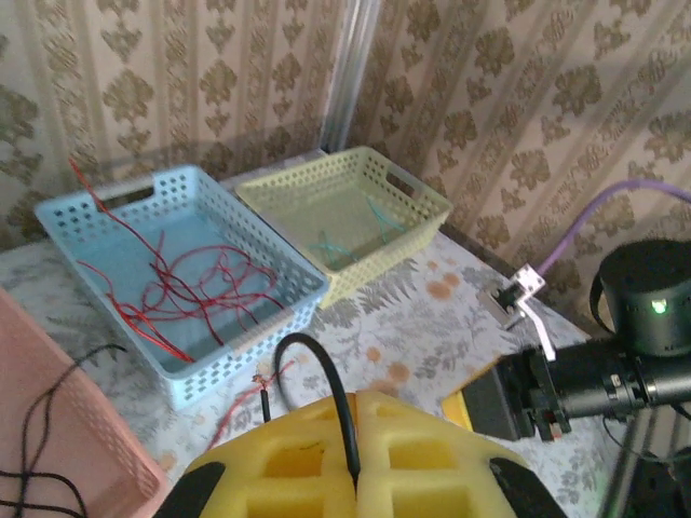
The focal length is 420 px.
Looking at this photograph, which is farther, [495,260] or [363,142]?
[363,142]

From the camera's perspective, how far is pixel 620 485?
1.594 feet

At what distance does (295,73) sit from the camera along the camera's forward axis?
0.76 metres

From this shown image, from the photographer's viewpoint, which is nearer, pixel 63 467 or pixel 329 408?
pixel 329 408

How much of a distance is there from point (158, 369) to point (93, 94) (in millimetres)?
368

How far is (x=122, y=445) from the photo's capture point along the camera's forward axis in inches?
13.35

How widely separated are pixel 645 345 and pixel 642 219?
1.381 ft

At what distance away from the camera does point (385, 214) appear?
76.7cm

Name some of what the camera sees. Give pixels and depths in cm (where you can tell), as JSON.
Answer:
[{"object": "pink basket", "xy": [54, 416], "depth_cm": 39.5}, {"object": "black cable", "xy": [333, 378]}]

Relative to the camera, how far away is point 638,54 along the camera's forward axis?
543mm

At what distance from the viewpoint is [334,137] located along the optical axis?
91.2 centimetres

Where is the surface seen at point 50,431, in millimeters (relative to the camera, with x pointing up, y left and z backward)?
(-159, 277, -385)

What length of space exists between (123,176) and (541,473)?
2.220ft

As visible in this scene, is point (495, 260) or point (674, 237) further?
point (495, 260)

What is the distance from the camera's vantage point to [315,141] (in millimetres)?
920

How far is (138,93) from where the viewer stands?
0.56 meters

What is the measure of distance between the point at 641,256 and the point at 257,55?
2.002 ft

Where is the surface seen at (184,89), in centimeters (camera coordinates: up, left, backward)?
(24.8, 24.0, -60.6)
